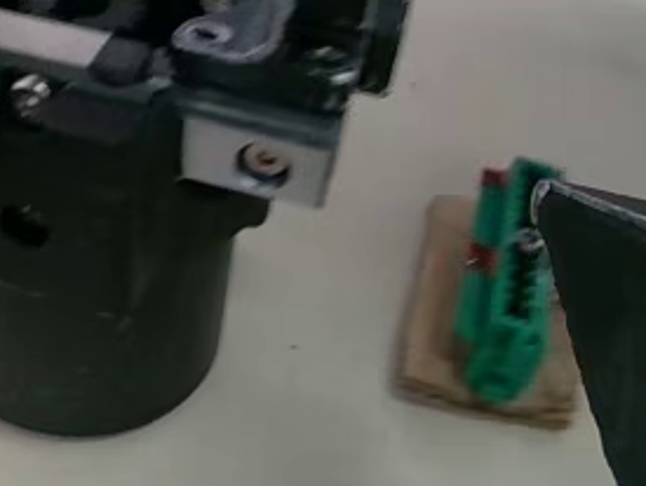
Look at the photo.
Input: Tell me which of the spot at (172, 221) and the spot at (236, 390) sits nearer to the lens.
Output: spot at (172, 221)
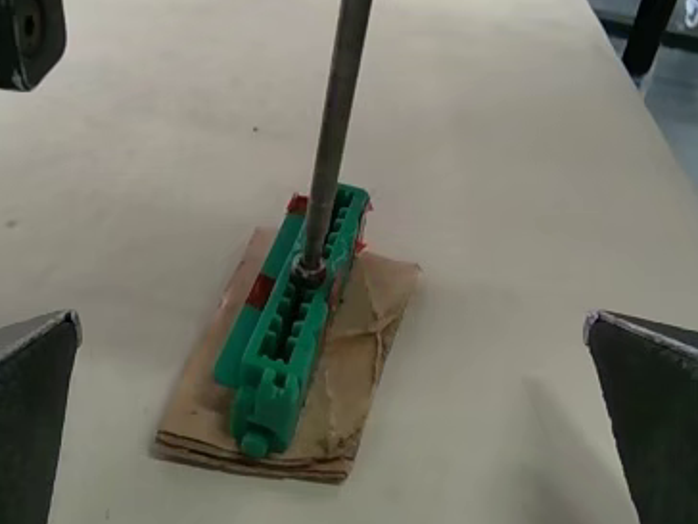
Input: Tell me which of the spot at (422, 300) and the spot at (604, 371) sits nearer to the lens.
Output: spot at (604, 371)
